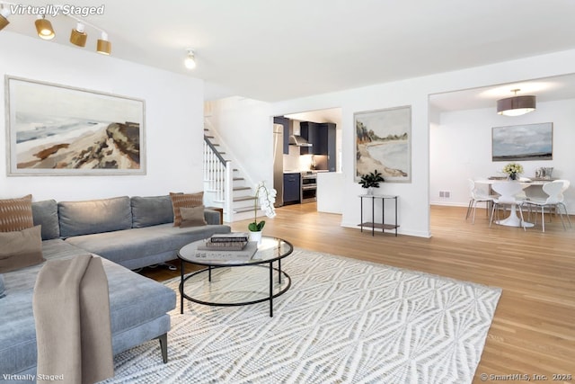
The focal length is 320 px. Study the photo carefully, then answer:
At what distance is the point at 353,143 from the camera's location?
5.89 metres

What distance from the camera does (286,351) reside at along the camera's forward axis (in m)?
1.97

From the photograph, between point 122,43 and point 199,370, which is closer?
point 199,370

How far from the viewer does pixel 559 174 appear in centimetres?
746

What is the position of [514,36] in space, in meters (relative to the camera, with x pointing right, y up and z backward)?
(2.48, 1.70, -3.48)

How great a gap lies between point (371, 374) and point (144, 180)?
3.76 meters

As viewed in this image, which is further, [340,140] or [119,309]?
[340,140]

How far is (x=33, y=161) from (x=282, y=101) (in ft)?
15.2

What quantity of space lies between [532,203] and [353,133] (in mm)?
3572

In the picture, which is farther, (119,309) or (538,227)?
(538,227)

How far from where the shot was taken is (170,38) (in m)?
3.46

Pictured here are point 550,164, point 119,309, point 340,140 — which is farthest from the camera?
point 340,140

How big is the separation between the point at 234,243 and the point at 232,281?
0.73 meters

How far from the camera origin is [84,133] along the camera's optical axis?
377 centimetres

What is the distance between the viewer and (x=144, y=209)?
3.88m

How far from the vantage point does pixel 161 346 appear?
1864 mm

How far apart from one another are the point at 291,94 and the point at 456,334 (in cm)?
512

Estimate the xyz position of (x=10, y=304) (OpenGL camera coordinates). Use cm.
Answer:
(-142, -58, -163)

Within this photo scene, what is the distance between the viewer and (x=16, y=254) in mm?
2307

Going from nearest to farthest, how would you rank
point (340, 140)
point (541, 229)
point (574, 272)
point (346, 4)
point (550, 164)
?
point (346, 4)
point (574, 272)
point (541, 229)
point (550, 164)
point (340, 140)

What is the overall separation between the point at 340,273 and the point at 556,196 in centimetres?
498

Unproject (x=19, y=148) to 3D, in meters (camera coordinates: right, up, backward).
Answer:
(-2.80, 0.45, -3.32)

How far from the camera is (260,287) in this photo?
295 centimetres
